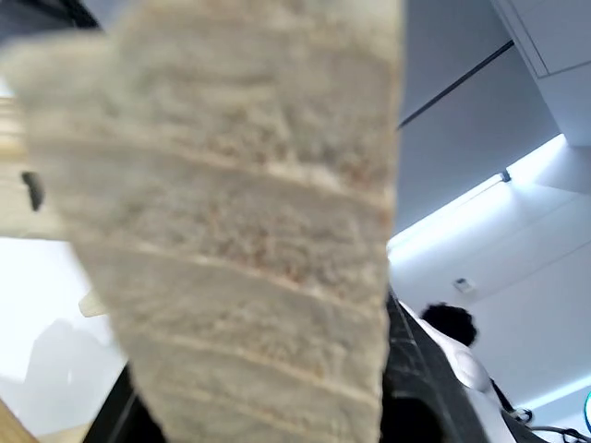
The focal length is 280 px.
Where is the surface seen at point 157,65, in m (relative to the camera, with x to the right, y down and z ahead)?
(-0.021, -0.028, 0.044)

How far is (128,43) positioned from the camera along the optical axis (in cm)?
4.3

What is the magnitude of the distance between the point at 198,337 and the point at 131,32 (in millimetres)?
52

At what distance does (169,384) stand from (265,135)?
0.051m

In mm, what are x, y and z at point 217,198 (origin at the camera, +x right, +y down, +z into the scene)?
(-14, -8, 49)

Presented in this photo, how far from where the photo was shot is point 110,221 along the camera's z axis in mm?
50

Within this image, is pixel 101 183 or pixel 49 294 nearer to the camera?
pixel 101 183

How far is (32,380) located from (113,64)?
34.2cm

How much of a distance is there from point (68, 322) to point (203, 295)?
0.360 metres

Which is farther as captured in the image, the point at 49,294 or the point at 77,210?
the point at 49,294

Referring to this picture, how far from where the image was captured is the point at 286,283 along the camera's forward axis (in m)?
0.051

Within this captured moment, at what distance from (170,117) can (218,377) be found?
0.157ft

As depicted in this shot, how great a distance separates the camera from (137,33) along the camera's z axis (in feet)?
0.141

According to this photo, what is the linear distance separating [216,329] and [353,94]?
0.155 feet

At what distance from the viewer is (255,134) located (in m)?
0.046

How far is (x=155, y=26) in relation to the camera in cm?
4.3

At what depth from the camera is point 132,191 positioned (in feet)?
0.161

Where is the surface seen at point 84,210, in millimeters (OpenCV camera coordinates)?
(-38, -6, 50)

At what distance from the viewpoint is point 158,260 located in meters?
0.051

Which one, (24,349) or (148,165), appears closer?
(148,165)

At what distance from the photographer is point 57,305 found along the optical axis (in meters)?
0.314
